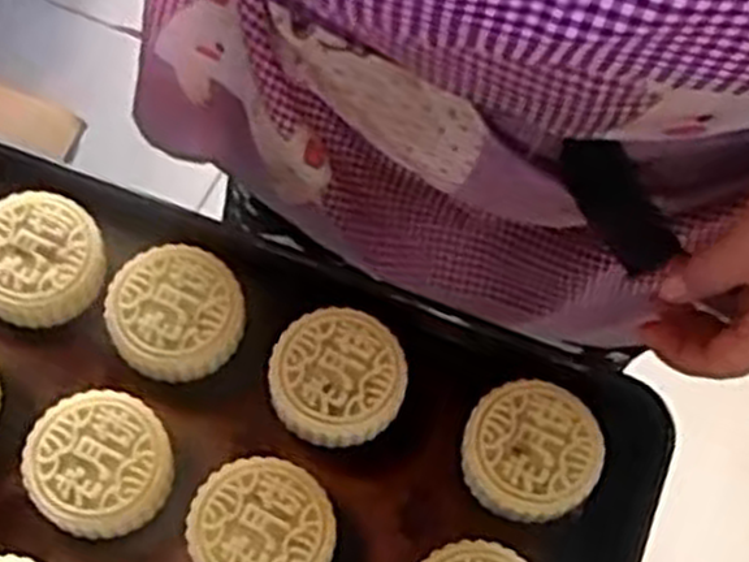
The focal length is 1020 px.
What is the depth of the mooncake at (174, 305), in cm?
55.1
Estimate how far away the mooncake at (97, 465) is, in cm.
51.5
